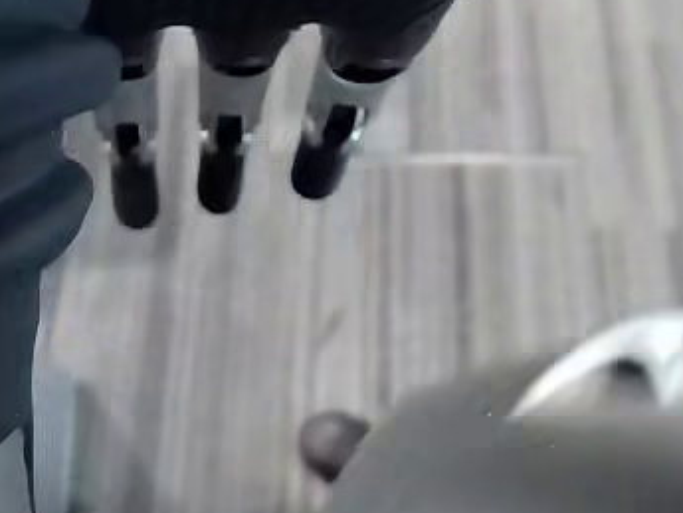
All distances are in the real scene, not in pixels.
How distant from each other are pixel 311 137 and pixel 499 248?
20.35 inches

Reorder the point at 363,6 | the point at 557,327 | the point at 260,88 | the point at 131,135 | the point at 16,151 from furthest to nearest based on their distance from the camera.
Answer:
the point at 557,327 > the point at 260,88 > the point at 131,135 > the point at 363,6 > the point at 16,151

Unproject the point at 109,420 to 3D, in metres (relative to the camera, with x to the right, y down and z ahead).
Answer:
(-0.228, 0.164, 0.559)

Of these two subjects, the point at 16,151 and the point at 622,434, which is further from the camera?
the point at 622,434

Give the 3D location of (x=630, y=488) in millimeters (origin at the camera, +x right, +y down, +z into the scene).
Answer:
(60, 50, 141)

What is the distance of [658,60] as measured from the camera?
768 millimetres

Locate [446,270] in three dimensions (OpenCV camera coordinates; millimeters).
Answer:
(102, 15, 643)

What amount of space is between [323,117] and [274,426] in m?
0.458

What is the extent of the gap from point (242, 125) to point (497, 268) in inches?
20.43

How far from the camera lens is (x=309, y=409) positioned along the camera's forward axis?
1.888 feet

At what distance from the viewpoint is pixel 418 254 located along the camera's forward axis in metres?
0.648

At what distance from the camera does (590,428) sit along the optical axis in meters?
0.161

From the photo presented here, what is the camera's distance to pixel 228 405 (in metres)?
0.571

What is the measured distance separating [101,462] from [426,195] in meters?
0.435

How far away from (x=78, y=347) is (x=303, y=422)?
0.246 metres

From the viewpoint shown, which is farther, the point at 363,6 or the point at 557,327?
the point at 557,327

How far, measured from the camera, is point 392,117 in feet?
2.348

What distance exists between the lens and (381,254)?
2.116ft

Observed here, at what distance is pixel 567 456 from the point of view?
152mm

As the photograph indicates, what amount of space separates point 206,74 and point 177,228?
54.1 centimetres

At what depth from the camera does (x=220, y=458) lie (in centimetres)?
55.2

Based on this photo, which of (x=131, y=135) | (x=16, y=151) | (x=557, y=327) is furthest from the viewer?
(x=557, y=327)
